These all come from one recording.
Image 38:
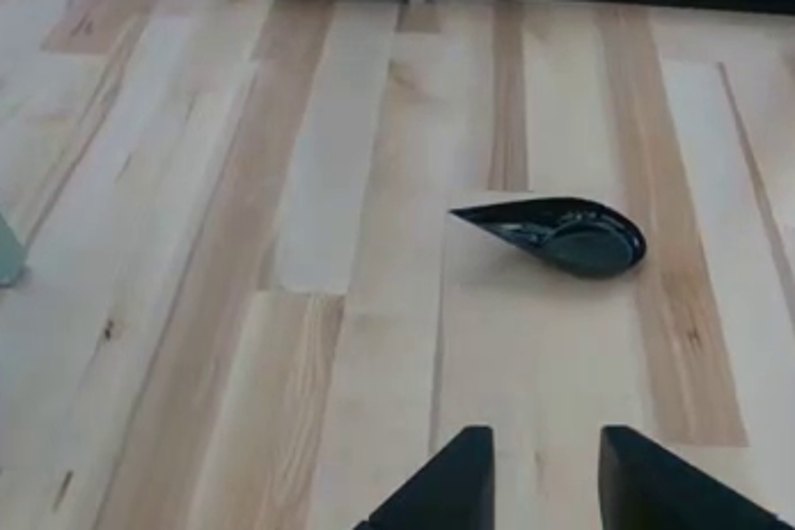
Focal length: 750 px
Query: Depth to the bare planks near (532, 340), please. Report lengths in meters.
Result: 0.340m
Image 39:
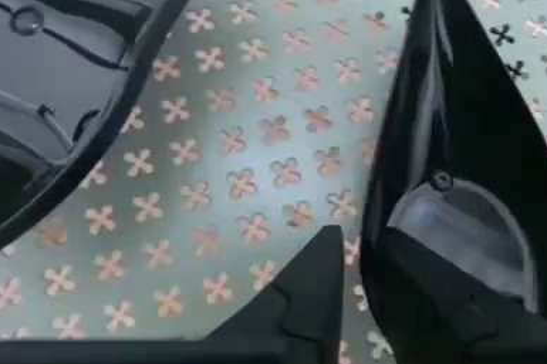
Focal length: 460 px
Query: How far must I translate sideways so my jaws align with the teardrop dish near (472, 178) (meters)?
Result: right 0.026m
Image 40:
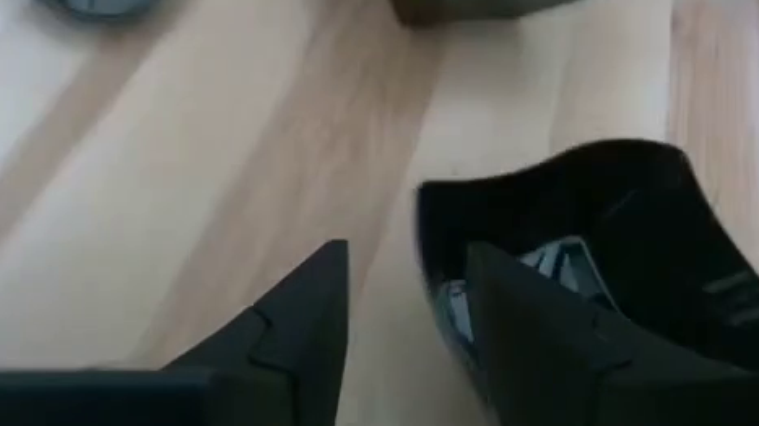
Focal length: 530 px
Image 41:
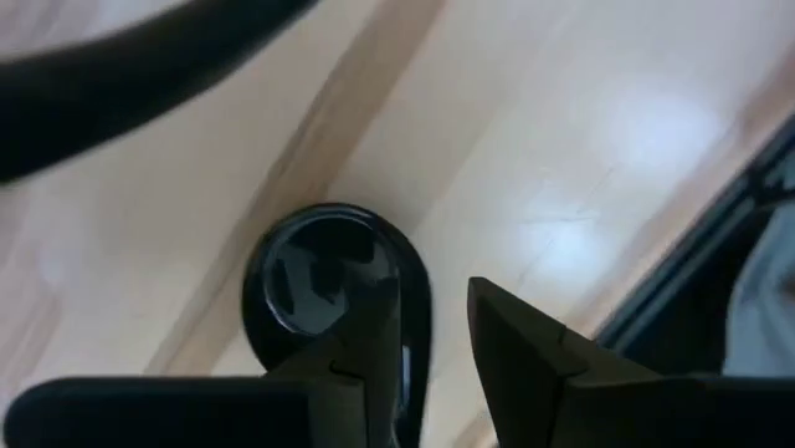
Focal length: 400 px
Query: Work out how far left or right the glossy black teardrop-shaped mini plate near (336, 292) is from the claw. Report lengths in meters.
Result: left 0.029m
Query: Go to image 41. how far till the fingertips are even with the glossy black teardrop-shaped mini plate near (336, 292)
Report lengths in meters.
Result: 0.007m
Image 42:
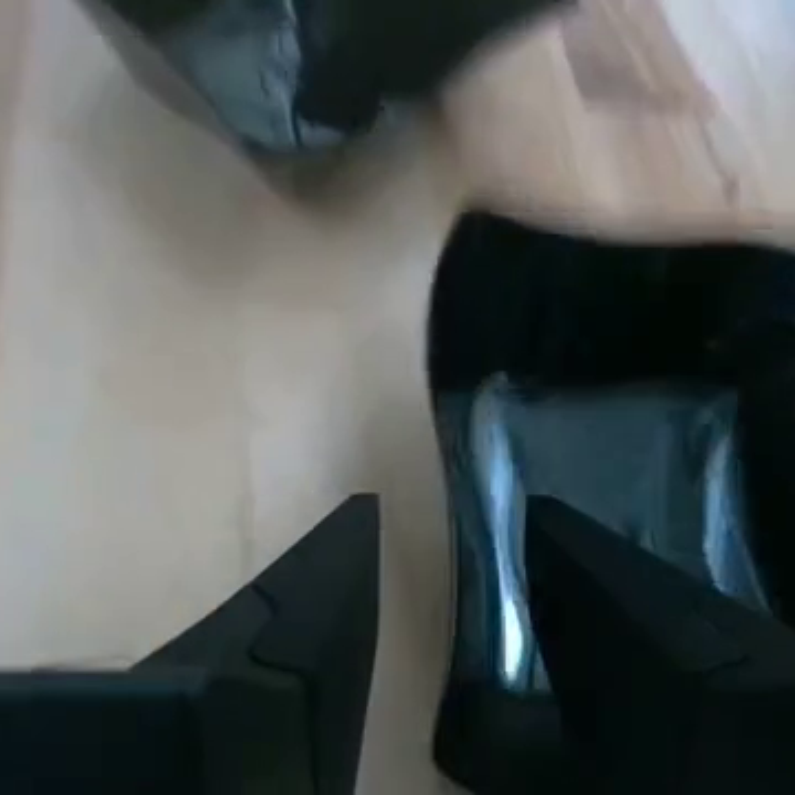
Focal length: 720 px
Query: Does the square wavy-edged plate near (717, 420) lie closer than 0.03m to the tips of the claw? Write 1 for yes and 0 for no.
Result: 0
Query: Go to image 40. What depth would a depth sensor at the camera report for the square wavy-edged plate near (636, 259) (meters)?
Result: 0.144m
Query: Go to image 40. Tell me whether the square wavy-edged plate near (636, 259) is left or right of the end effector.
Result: right
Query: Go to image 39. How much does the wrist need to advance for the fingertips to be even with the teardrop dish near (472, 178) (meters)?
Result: 0.007m
